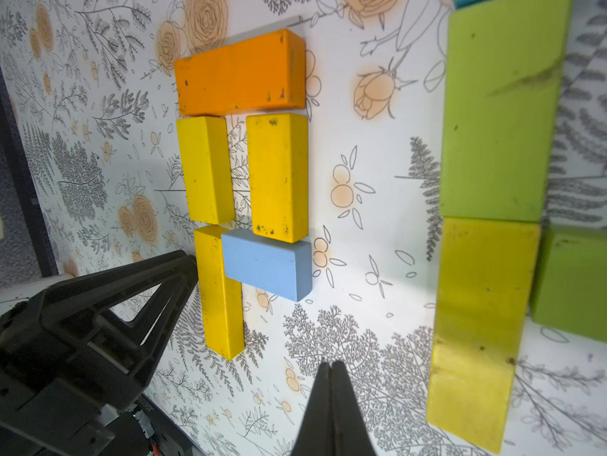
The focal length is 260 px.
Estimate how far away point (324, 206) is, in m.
0.136
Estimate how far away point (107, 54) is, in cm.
21.4
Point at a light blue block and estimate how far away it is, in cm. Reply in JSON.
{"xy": [267, 263], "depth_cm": 14.7}
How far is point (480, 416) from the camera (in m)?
0.103
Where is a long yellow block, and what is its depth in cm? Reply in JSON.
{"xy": [489, 250], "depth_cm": 8.8}
